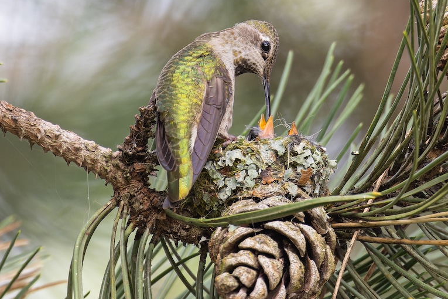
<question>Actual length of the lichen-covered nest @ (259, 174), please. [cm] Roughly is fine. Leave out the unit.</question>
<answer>6</answer>
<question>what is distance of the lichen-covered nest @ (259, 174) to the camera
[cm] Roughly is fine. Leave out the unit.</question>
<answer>29</answer>
